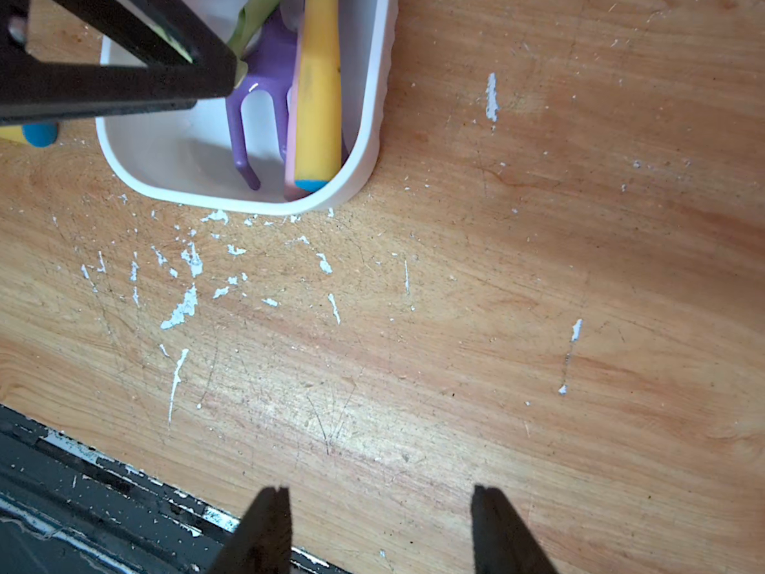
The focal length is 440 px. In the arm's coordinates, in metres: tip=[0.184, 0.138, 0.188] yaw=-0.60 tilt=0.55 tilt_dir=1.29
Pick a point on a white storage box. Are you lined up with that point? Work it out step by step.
White storage box: at (168, 152)
Going straight down, the gripper lands at: (448, 375)
Offset right in the picture ≈ -0.184 m
Offset up in the picture ≈ 0.134 m
Picture right, in the arm's axes = (cos(yaw), sin(yaw)) = (cos(-0.60), sin(-0.60)) = (0.825, -0.565)
Picture up, in the arm's axes = (-sin(yaw), cos(yaw)) = (0.565, 0.825)
Move = offset right × picture right + offset up × picture up = -0.184 × (0.825, -0.565) + 0.134 × (0.565, 0.825) = (-0.076, 0.215) m
Goal = tip + move = (0.184, 0.138) + (-0.076, 0.215) = (0.108, 0.353) m
Distance to move = √((-0.076)² + 0.215²) = 0.228 m
Lined up (within 0.02 m)? 0.228 ≥ 0.02, so no
